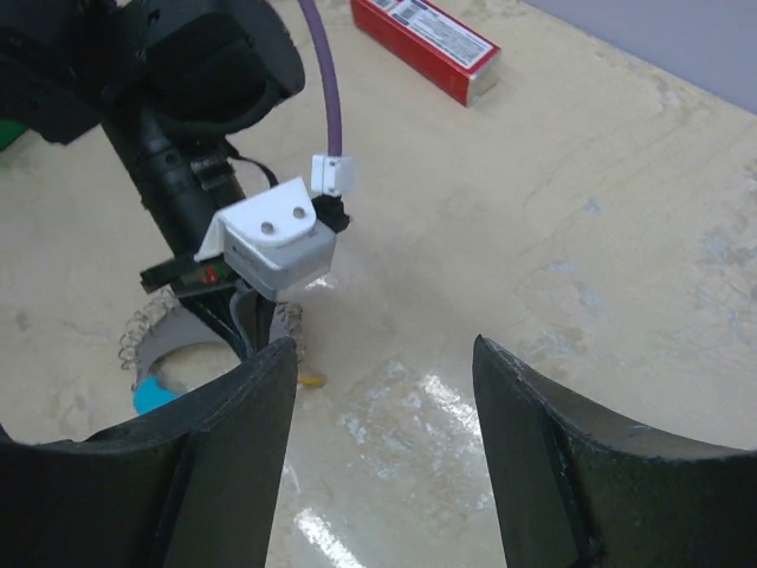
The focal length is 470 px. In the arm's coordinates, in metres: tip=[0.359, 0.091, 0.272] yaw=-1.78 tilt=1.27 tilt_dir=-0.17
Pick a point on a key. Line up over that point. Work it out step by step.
Key: at (310, 381)
Going straight down, the gripper lands at: (424, 430)
Error right in the picture ≈ -0.099 m
Error up in the picture ≈ 0.040 m
Picture right, in the arm's axes = (cos(yaw), sin(yaw)) = (cos(-1.78), sin(-1.78)) = (-0.208, -0.978)
Picture up, in the arm's axes = (-sin(yaw), cos(yaw)) = (0.978, -0.208)
Move = error right · picture right + error up · picture up = -0.099 · (-0.208, -0.978) + 0.040 · (0.978, -0.208) = (0.060, 0.089) m
Goal = tip + move = (0.359, 0.091) + (0.060, 0.089) = (0.419, 0.180) m
Length of the move = √(0.060² + 0.089²) = 0.107 m
Lined up before moving (within 0.02 m)? 0.107 ≥ 0.02, so no
